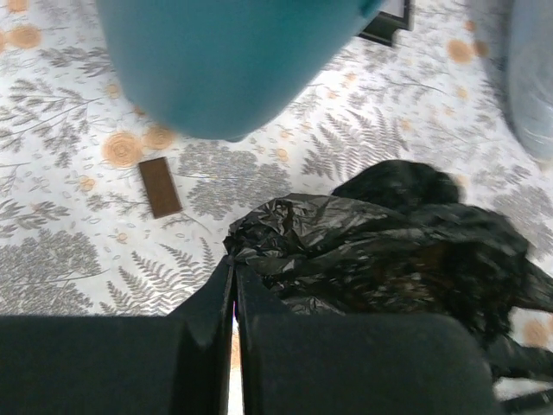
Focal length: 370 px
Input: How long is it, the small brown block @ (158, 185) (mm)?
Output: Looks like 60 mm.
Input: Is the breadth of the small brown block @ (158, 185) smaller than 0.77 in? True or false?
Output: false
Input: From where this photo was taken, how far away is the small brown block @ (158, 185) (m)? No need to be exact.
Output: Looks like 0.38 m.
